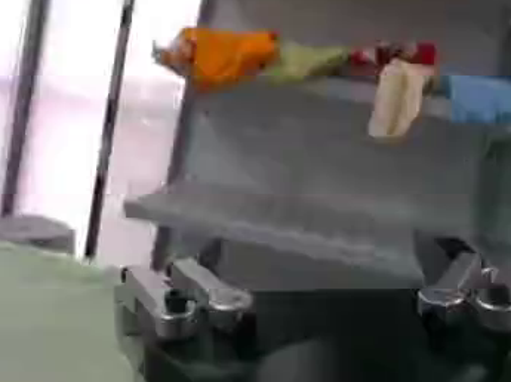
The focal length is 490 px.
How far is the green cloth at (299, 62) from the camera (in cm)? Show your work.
Actual size: about 16.2 cm
Edge pixels: (271, 62), (342, 62)
Size in pixels = 342 - 271 = 71 px
Depth = focal length * actual size / size in pixels = 490 * 16.2 / 71 = 111.8 cm
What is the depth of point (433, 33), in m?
1.429
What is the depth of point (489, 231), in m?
1.333
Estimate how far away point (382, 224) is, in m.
1.252
